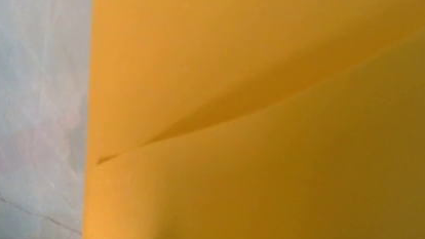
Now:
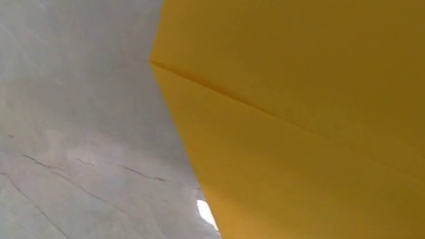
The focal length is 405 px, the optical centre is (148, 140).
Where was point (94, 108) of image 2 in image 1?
out of view
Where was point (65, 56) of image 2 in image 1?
out of view
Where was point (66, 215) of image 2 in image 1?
out of view
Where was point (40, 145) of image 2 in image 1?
out of view
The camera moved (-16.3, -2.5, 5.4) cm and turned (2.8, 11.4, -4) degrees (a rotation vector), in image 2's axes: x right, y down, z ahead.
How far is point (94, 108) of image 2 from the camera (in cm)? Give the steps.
In image 1: out of view, so can't triangulate
Depth ≈ 12.8 cm
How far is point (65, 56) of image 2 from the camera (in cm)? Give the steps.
In image 1: out of view, so can't triangulate
Depth ≈ 13.0 cm
